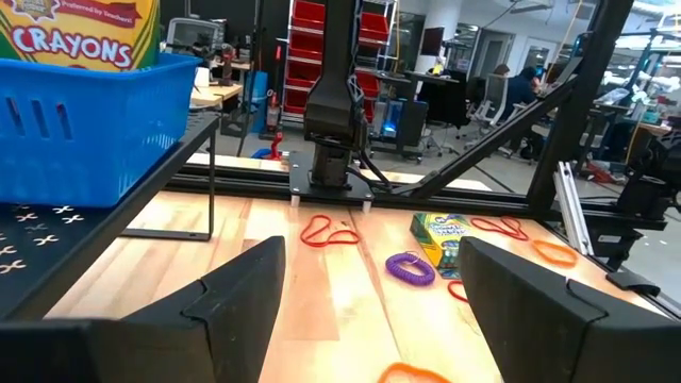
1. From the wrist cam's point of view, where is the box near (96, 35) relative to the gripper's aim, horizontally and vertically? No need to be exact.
Left: 149 mm, up: 74 mm.
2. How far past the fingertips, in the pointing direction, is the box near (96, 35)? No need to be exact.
Approximately 113 mm.
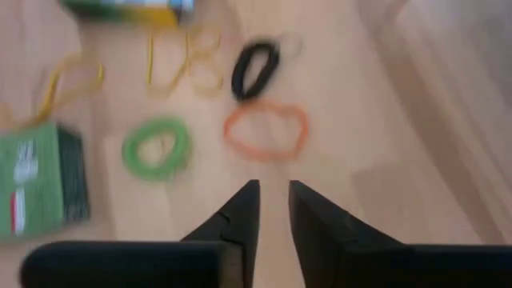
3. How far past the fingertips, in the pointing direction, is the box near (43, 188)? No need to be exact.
Approximately 53 mm.
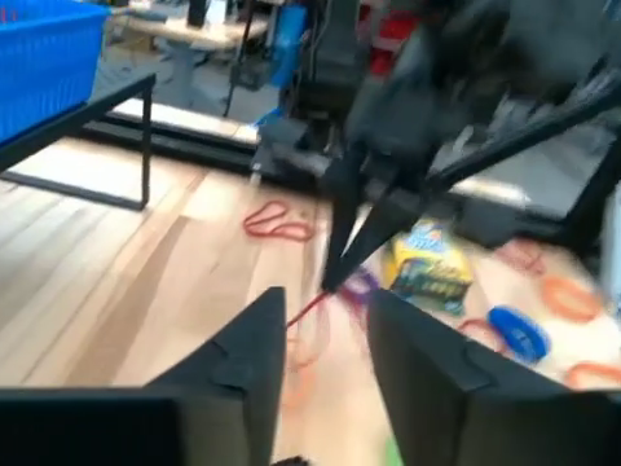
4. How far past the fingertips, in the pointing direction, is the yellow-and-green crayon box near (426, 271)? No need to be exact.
Approximately 264 mm.
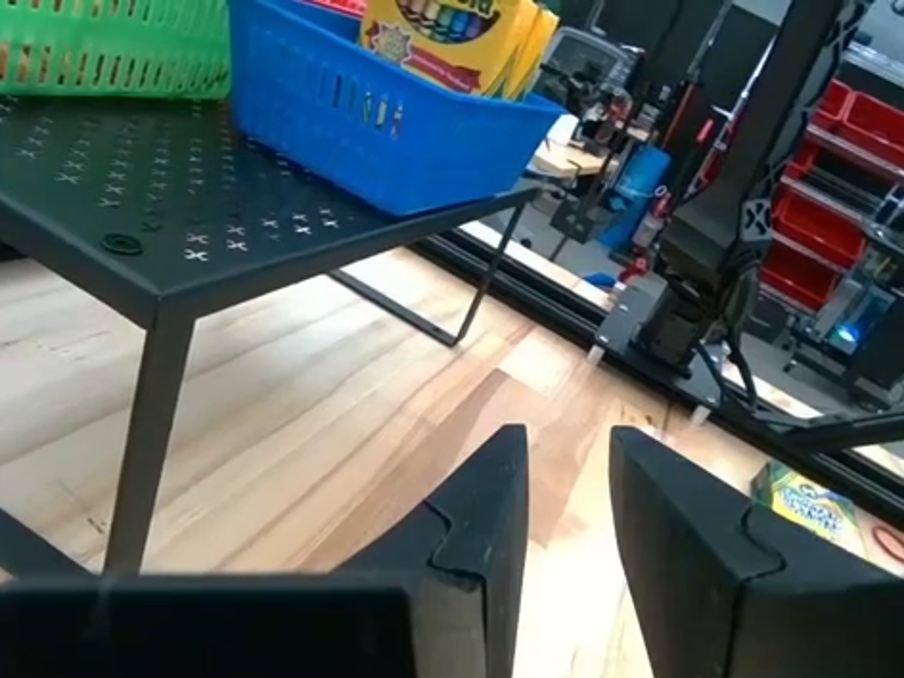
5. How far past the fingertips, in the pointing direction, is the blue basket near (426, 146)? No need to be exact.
Approximately 154 mm.
